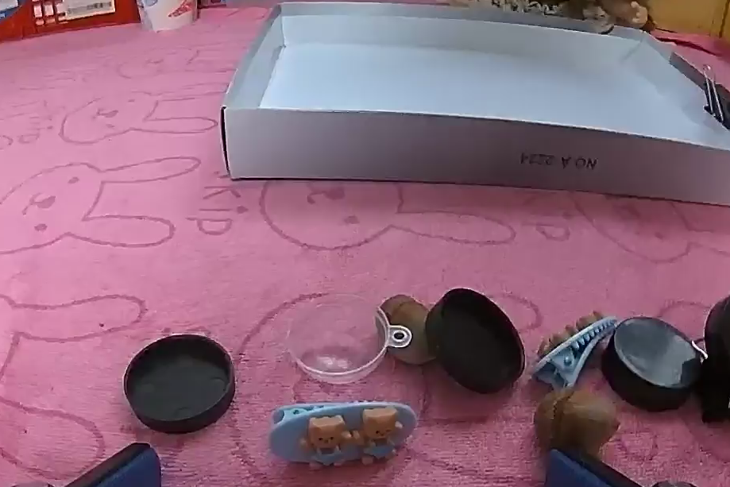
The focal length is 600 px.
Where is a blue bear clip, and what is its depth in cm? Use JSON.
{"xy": [309, 433], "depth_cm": 15.1}
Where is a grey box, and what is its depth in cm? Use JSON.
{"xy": [340, 92], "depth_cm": 35.0}
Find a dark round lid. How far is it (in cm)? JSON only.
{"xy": [181, 383], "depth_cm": 17.3}
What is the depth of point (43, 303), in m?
0.204
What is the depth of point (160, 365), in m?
0.177
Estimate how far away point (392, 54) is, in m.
0.408
